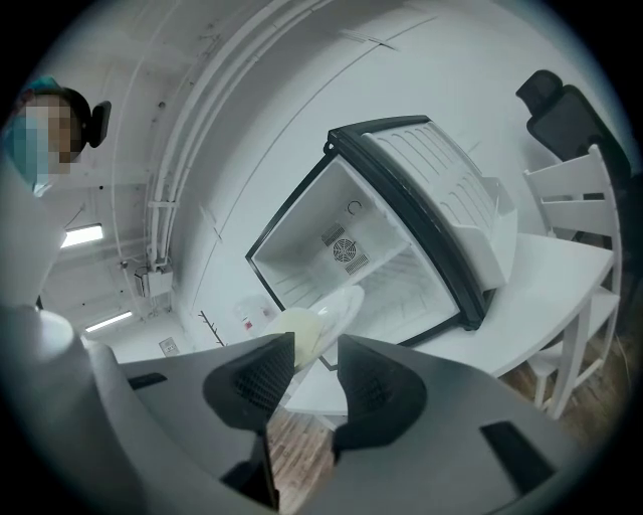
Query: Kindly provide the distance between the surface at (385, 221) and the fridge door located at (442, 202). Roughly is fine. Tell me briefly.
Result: Roughly 23 centimeters.
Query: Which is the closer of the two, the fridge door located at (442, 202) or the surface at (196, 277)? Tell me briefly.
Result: The fridge door located at (442, 202), I think.
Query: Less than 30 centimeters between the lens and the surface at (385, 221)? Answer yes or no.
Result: No.
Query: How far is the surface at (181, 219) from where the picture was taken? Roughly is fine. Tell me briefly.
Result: Looks like 194 centimeters.
